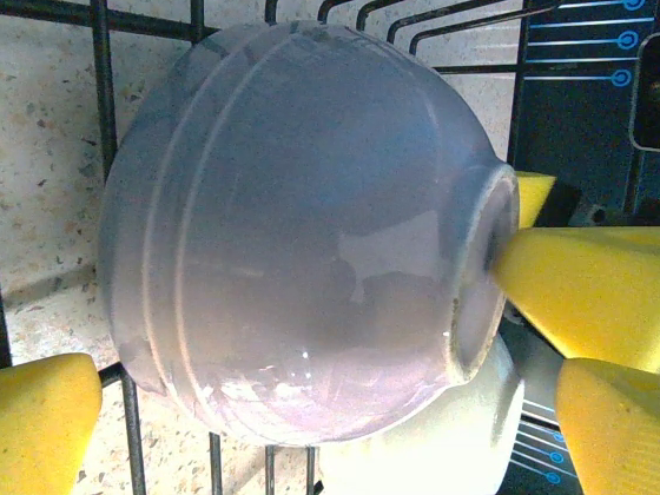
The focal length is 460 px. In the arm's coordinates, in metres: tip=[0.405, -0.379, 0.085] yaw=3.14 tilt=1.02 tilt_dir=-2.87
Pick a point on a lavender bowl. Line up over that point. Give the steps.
Lavender bowl: pixel (296, 237)
Where the gripper would land: (118, 300)
Error right in the picture: about -0.004 m
Error up in the picture: about 0.031 m
Picture right, in the arm's axes = (cos(yaw), sin(yaw)) = (cos(3.14), sin(3.14)) = (-1.000, 0.002)
Picture up, in the arm's axes = (-sin(yaw), cos(yaw)) = (-0.002, -1.000)
Move = error right * picture right + error up * picture up = -0.004 * (-1.000, 0.002) + 0.031 * (-0.002, -1.000) = (0.004, -0.031) m
Target = tip + move = (0.405, -0.379) + (0.004, -0.031) = (0.409, -0.410) m
Length of the move = sqrt(0.004^2 + (-0.031)^2) = 0.031 m
Lined up already (within 0.02 m)? 0.031 >= 0.02, so no
